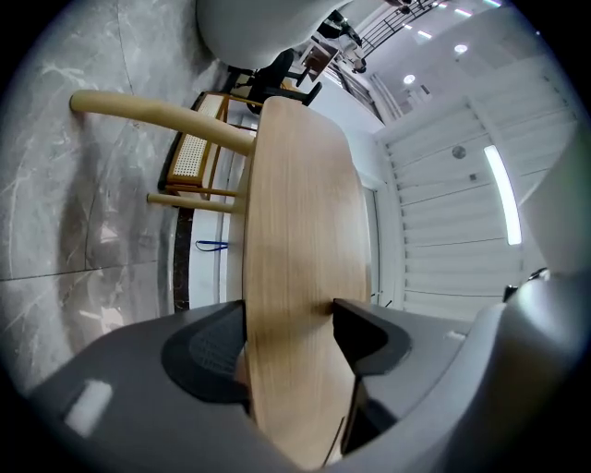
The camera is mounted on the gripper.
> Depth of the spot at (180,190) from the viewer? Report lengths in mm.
469
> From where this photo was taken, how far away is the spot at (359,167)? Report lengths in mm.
1801
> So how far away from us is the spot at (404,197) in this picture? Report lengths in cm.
210.4
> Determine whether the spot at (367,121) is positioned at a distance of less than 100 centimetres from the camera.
No
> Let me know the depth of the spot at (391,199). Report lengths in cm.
210.3
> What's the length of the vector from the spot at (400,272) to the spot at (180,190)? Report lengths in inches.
109.5
